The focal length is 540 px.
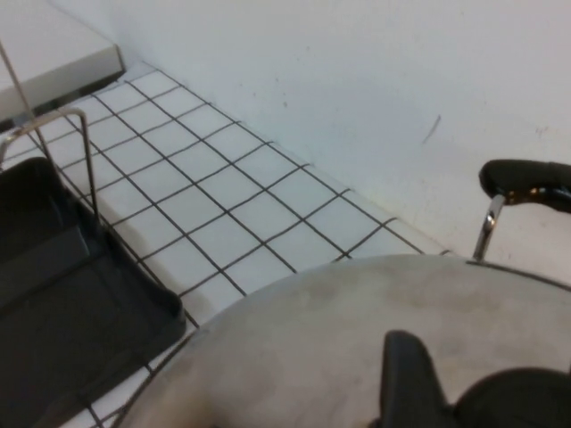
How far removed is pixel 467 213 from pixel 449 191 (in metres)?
0.020

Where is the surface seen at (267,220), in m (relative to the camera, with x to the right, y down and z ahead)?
(-0.014, -0.004, 0.467)

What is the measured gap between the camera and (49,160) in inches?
19.90

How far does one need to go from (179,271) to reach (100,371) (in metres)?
0.099

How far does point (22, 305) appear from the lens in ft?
1.328

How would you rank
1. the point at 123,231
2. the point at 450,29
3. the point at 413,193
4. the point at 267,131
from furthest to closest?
the point at 267,131, the point at 123,231, the point at 413,193, the point at 450,29

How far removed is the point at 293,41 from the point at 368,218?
0.157 metres

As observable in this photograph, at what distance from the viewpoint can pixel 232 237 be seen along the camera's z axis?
1.489 ft

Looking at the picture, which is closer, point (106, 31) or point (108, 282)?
point (108, 282)

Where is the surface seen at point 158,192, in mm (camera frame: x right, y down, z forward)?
(-114, -30, 491)

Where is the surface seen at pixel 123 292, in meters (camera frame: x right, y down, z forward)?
(-0.121, 0.050, 0.410)

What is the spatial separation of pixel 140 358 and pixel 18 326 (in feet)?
0.345

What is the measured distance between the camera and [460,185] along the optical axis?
35.8 cm

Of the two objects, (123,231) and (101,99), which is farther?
(101,99)

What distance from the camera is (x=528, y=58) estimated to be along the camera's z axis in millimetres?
281

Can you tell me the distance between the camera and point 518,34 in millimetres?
279

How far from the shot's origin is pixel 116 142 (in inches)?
21.32

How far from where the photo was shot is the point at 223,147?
535 mm

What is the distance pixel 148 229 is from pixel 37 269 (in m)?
0.090

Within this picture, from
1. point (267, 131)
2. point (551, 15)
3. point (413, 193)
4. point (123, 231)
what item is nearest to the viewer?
point (551, 15)

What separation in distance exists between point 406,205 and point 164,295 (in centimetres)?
19.5

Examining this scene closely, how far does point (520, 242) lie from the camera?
36.3 centimetres

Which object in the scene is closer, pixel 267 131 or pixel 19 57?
pixel 267 131
